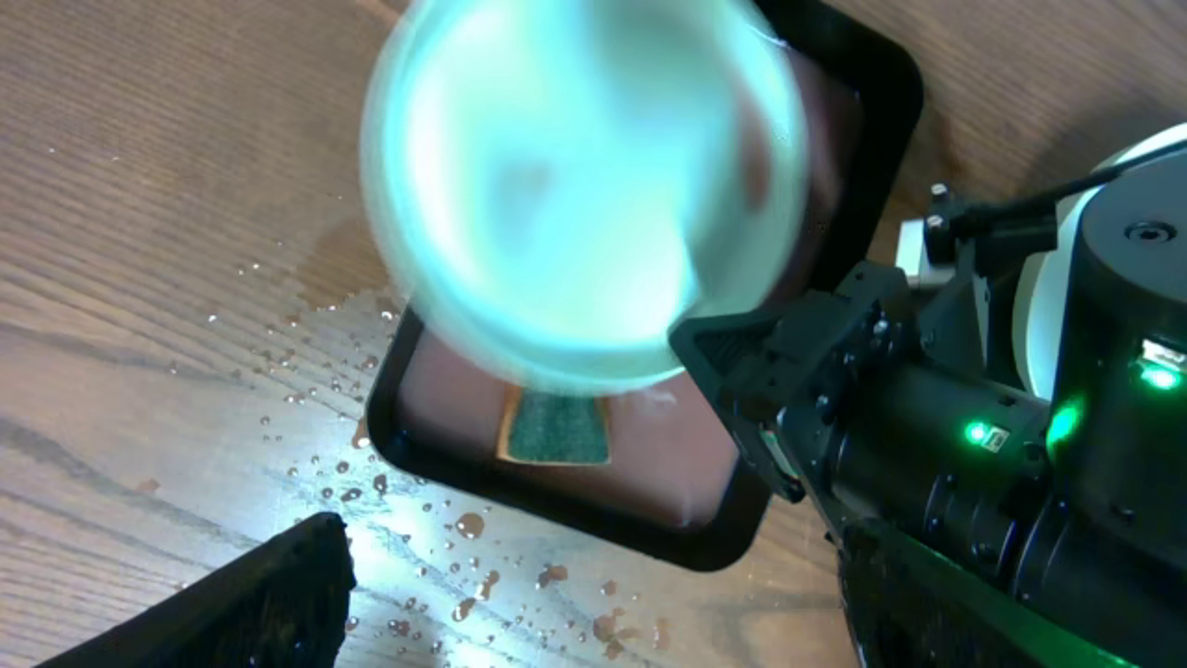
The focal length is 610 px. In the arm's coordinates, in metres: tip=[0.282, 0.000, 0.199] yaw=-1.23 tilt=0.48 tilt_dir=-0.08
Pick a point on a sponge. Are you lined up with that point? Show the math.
Sponge: at (555, 427)
Where the gripper would land: (509, 394)
Offset right in the picture ~ 0.021 m
Offset up in the picture ~ -0.014 m
Picture right, in the arm's axes = (cos(yaw), sin(yaw)) = (cos(-1.23), sin(-1.23)) = (0.334, -0.942)
Picture up, in the arm's axes = (-sin(yaw), cos(yaw)) = (0.942, 0.334)
Move = offset right * picture right + offset up * picture up = 0.021 * (0.334, -0.942) + (-0.014) * (0.942, 0.334) = (-0.006, -0.024) m
New position = tip + move = (0.282, 0.000) + (-0.006, -0.024) = (0.276, -0.024) m
Length of the move = sqrt((-0.006)**2 + (-0.024)**2) = 0.025 m
Lined up (within 0.02 m)? 0.025 >= 0.02, so no
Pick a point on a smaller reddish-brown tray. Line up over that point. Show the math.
Smaller reddish-brown tray: at (648, 455)
Where the gripper would land: (509, 394)
Offset right in the picture ~ 0.070 m
Offset up in the picture ~ -0.032 m
Picture right, in the arm's axes = (cos(yaw), sin(yaw)) = (cos(-1.23), sin(-1.23)) = (0.334, -0.942)
Picture up, in the arm's axes = (-sin(yaw), cos(yaw)) = (0.942, 0.334)
Move = offset right * picture right + offset up * picture up = 0.070 * (0.334, -0.942) + (-0.032) * (0.942, 0.334) = (-0.007, -0.077) m
New position = tip + move = (0.282, 0.000) + (-0.007, -0.077) = (0.275, -0.077) m
Length of the move = sqrt((-0.007)**2 + (-0.077)**2) = 0.077 m
Lined up to begin with (within 0.02 m)? 0.077 >= 0.02, so no
